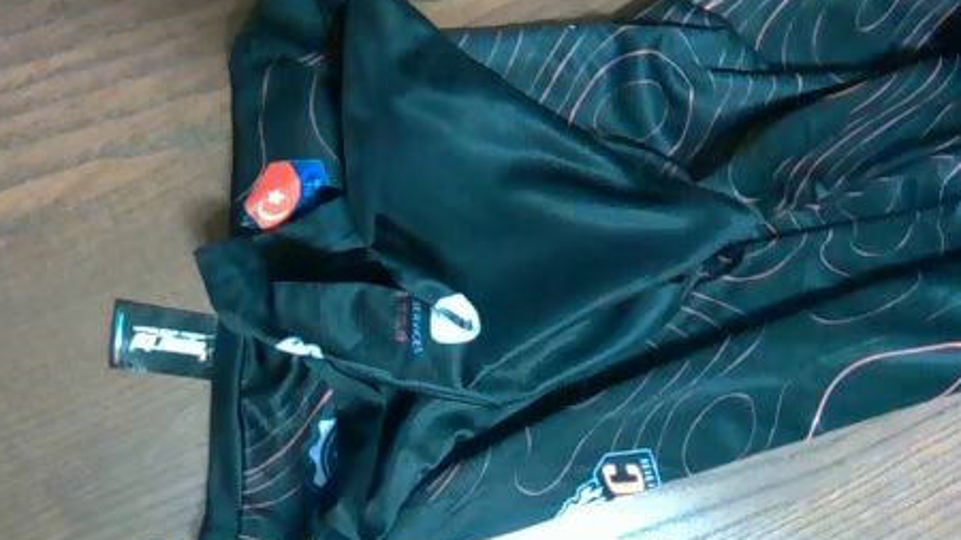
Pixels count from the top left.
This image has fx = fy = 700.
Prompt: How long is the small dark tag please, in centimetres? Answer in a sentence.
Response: Measured end to end, the small dark tag is approximately 4.7 cm.

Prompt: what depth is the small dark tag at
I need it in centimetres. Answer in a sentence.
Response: The camera sees the small dark tag at a depth of 31.3 cm.

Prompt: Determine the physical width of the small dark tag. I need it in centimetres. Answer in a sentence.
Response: The span of the small dark tag from edge to edge is 2.9 cm.

